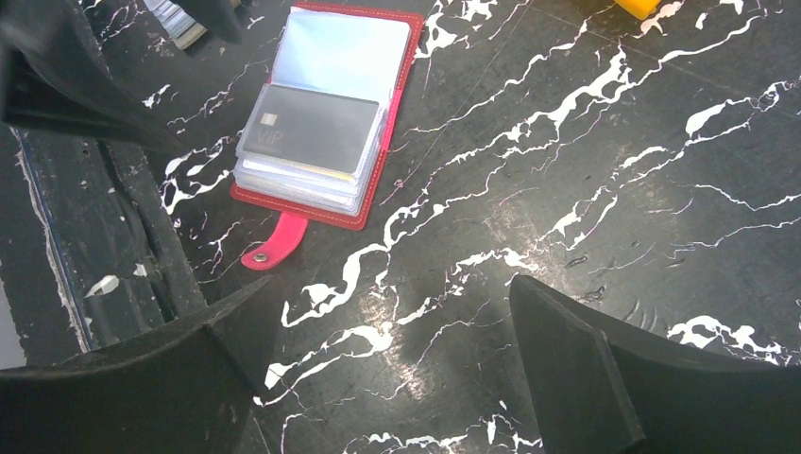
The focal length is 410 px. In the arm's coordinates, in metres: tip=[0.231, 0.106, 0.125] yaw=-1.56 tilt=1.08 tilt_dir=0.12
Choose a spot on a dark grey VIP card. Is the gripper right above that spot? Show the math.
Dark grey VIP card: pixel (310, 128)
Spot straight below the gripper: (431, 296)
Error right in the picture ≈ -0.077 m
Error up in the picture ≈ 0.111 m
Picture right, in the arm's axes = (cos(yaw), sin(yaw)) = (cos(-1.56), sin(-1.56)) = (0.011, -1.000)
Picture up, in the arm's axes = (-sin(yaw), cos(yaw)) = (1.000, 0.011)
Move = error right × picture right + error up × picture up = -0.077 × (0.011, -1.000) + 0.111 × (1.000, 0.011) = (0.110, 0.078) m
Goal = tip + move = (0.231, 0.106) + (0.110, 0.078) = (0.341, 0.184) m
Length of the move = √(0.110² + 0.078²) = 0.135 m
Lined up (within 0.02 m)? 0.135 ≥ 0.02, so no
